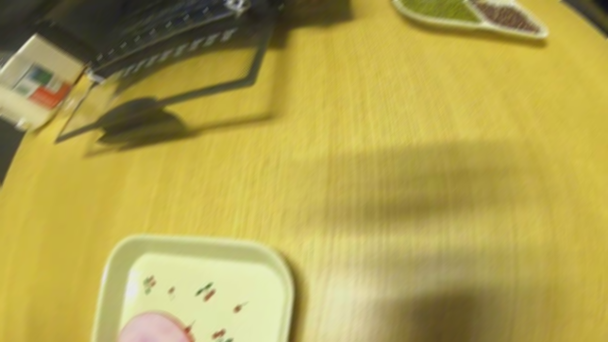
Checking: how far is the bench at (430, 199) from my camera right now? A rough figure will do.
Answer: It's about 16cm away.
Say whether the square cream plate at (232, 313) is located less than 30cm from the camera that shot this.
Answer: yes
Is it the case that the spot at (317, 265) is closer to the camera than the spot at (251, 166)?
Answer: yes
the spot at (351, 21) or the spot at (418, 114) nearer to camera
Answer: The spot at (418, 114), it seems.
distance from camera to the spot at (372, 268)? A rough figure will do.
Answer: I'd estimate 14cm.
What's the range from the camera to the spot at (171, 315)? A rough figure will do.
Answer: About 16cm.
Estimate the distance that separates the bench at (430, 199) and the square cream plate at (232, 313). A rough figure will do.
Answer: About 13cm.
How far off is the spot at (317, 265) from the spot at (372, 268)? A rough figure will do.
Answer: It comes to 3cm.
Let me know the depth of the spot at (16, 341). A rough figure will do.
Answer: It's 18cm away.
